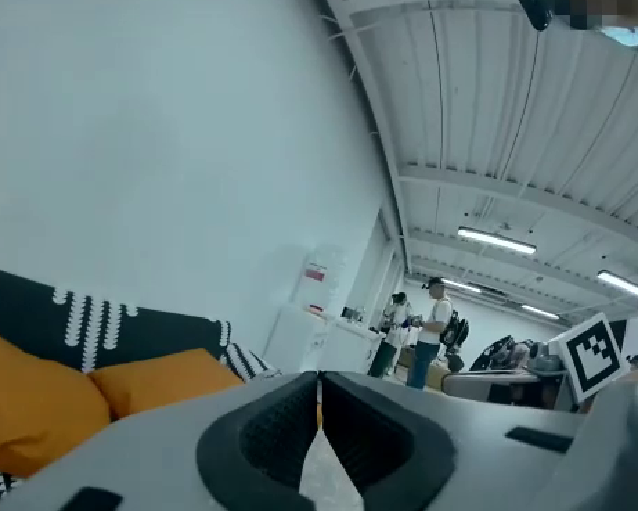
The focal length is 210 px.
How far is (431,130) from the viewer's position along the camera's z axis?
185.5cm

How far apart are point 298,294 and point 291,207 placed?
24.05 inches

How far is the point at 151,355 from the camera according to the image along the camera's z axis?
62.5 centimetres

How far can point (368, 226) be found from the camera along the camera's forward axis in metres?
2.536

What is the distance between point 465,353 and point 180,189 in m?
5.901

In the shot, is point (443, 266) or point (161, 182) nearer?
point (161, 182)

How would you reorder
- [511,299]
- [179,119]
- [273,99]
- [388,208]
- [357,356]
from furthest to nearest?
[511,299]
[388,208]
[357,356]
[273,99]
[179,119]

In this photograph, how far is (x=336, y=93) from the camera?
4.638 feet

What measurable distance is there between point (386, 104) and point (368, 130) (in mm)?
334

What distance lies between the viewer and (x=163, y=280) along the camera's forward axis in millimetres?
741

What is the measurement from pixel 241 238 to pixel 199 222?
0.809ft

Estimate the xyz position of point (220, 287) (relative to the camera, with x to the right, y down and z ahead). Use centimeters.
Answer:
(-49.8, 15.9, 99.1)

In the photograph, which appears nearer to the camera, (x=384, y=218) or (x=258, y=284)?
(x=258, y=284)

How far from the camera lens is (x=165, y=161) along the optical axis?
25.61 inches

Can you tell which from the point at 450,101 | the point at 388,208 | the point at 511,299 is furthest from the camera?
the point at 511,299

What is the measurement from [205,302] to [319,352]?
85.4 cm

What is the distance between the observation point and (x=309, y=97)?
1188 millimetres

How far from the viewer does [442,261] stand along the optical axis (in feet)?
14.733

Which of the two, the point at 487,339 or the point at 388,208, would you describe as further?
the point at 487,339

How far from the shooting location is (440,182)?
7.310 ft

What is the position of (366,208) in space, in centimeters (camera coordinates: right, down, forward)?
(53.9, -54.4, 234.1)

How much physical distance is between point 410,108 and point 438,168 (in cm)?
87.4

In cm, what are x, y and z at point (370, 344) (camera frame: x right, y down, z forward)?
(55.8, 96.1, 211.5)
